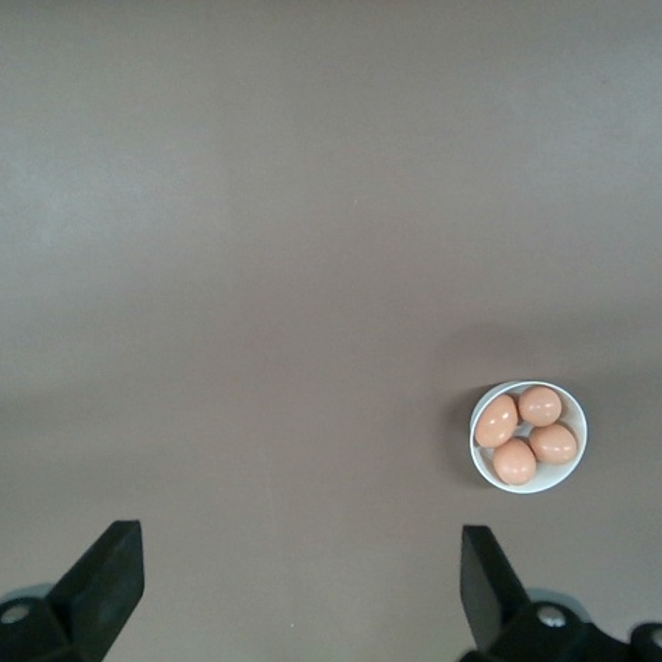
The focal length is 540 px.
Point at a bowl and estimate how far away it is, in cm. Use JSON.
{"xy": [550, 476], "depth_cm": 55.7}
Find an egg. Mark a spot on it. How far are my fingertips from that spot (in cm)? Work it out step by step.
Where the fingertips would meet: at (307, 536), depth ~ 16.4 cm
Egg: at (497, 424), depth ~ 54.0 cm
Ahead = object depth - fingertip depth = 54.0 - 16.4 = 37.6 cm
Right of the fingertips ~ 16.4 cm
Down from the fingertips ~ 2.5 cm
Straight-line distance = sqrt(ahead**2 + right**2 + down**2) = sqrt(37.6**2 + 16.4**2 + 2.5**2) = 41.1 cm
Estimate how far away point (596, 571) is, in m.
0.624
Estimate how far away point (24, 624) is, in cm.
10.2
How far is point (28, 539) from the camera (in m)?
0.599
